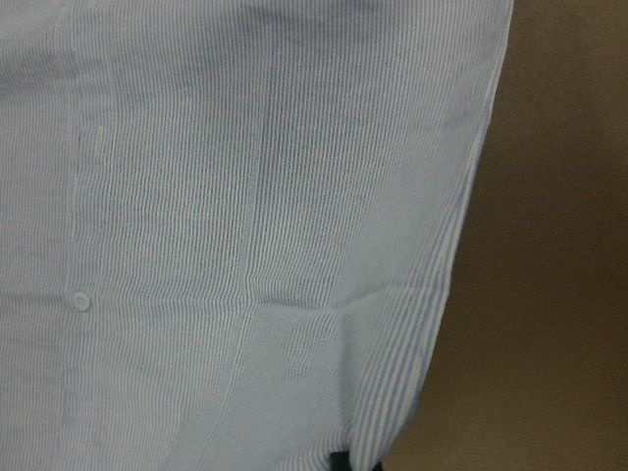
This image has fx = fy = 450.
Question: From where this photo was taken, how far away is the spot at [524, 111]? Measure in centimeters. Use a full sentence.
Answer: The camera sees the spot at [524, 111] at a depth of 26.0 cm.

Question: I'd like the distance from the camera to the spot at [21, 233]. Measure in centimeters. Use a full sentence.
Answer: Relative to the camera, the spot at [21, 233] sits at a depth of 31.8 cm.

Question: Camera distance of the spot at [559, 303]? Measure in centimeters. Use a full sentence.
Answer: In camera coordinates, the spot at [559, 303] has a depth of 25.3 cm.

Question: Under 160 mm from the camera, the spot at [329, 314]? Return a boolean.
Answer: false

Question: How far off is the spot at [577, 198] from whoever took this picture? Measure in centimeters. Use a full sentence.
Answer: The spot at [577, 198] sits 25.3 cm from the camera.

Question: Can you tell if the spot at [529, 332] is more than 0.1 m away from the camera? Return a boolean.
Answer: true

